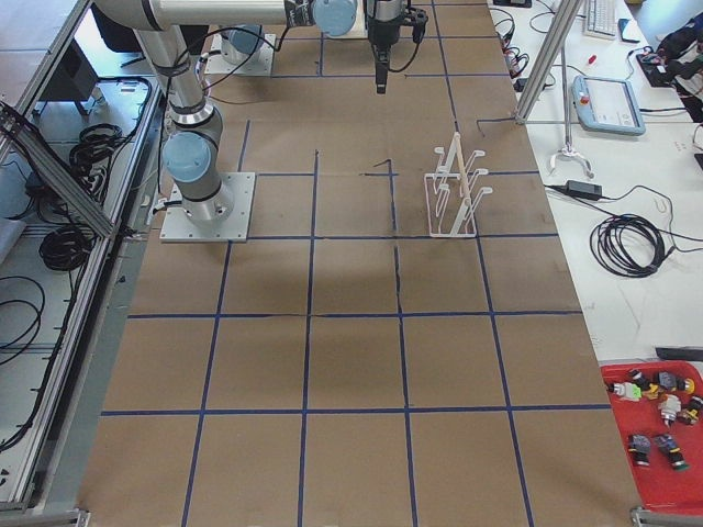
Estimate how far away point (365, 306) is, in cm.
107.2
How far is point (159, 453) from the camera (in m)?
0.905
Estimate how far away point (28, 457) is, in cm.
150.4
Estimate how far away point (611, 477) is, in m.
0.868
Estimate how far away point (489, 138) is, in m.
1.368
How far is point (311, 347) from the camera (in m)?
1.021
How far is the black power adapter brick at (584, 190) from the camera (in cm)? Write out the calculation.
True span ≈ 11.5 cm
Edges: (566, 187), (602, 192)
Apparent span = √((602 − 566)² + (192 − 187)²) = 36 px
Focal length ≈ 410 px
Distance = focal length × true span / apparent span = 410 × 11.5 / 36 = 131.0 cm
